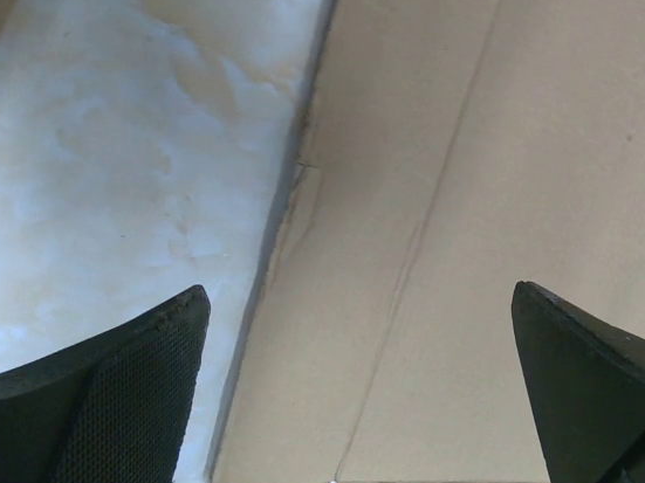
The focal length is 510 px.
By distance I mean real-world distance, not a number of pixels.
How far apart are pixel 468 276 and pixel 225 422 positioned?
12.4 cm

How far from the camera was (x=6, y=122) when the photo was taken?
166mm

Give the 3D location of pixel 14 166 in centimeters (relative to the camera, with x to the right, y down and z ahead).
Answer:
(-10.0, -2.4, 17.1)

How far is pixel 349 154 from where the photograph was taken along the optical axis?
193 mm

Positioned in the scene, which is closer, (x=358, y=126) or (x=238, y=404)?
(x=358, y=126)

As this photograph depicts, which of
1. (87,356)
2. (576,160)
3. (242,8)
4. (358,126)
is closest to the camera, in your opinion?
(87,356)

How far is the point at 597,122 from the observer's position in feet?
0.689

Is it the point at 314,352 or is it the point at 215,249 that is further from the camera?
the point at 314,352

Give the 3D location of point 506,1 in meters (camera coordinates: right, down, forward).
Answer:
(0.070, -0.091, 0.184)

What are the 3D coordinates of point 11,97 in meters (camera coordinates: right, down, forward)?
(-0.097, -0.045, 0.164)

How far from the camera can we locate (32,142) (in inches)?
6.68

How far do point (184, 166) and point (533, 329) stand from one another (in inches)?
4.98

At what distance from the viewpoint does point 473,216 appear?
0.700 feet

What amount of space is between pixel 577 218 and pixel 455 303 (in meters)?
0.070

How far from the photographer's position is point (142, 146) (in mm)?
177

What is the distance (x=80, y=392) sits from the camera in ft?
0.279

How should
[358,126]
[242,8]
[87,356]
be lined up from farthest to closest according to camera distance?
[358,126]
[242,8]
[87,356]

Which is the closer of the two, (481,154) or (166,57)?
(166,57)

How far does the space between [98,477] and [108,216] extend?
110 millimetres

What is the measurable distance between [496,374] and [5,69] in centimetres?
23.6

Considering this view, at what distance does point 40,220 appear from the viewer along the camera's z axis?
0.587ft

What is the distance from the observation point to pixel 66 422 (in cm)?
8.1

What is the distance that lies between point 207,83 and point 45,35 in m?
0.049
